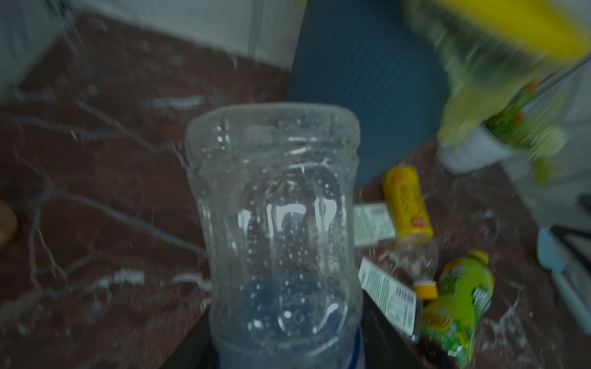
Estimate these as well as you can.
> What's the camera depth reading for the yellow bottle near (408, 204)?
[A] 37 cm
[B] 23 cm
[A] 37 cm
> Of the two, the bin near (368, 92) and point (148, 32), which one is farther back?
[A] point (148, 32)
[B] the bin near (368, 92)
[A] point (148, 32)
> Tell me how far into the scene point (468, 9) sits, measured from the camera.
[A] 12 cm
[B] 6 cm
[A] 12 cm
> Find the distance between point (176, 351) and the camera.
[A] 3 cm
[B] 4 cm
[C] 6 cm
[C] 6 cm
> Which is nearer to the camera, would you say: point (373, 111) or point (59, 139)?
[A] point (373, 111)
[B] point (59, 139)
[A] point (373, 111)
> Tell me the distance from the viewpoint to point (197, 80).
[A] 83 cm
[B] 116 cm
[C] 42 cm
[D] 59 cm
[C] 42 cm
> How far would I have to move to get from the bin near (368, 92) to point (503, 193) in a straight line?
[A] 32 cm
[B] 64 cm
[B] 64 cm
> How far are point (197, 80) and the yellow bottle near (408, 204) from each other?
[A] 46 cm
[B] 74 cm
[A] 46 cm
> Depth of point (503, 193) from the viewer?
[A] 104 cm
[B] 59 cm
[B] 59 cm
